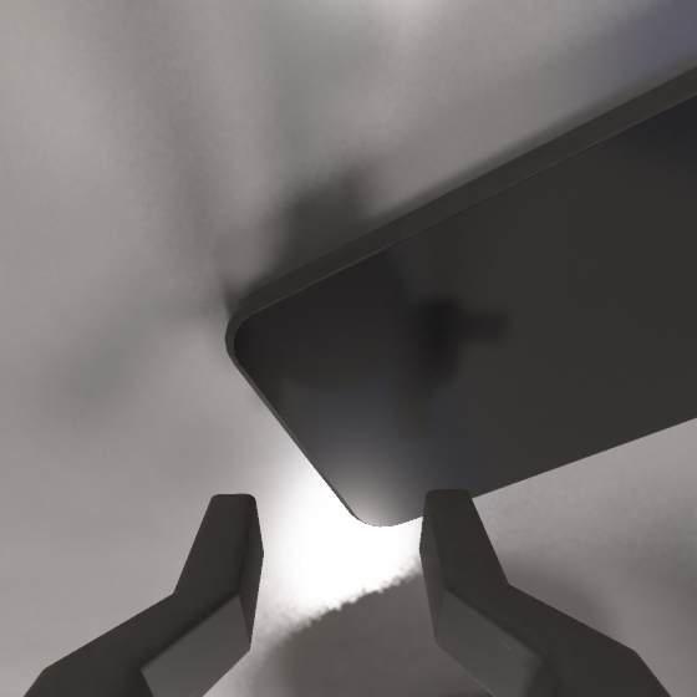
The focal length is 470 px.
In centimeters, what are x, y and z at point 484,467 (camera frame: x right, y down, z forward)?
(3.3, 2.9, 11.5)

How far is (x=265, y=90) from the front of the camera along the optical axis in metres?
0.078

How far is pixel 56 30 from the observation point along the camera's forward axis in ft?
0.240

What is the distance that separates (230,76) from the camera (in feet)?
0.253

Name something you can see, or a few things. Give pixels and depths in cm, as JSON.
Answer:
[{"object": "phone", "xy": [495, 320], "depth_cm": 9.4}]

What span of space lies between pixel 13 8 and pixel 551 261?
97mm

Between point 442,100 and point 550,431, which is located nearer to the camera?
point 442,100

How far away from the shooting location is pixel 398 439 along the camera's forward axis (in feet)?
0.358

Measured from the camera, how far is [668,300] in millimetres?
93

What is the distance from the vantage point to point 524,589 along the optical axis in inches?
6.19

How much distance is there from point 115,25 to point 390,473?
0.102 metres

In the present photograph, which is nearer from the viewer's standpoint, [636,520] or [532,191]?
[532,191]

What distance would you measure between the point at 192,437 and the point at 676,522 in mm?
143

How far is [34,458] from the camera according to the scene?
11.9 centimetres

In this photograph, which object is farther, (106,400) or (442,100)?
(106,400)

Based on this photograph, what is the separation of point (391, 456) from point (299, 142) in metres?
0.071

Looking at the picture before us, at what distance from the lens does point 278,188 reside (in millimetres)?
87

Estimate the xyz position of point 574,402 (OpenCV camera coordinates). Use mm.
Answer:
(50, 12, 105)
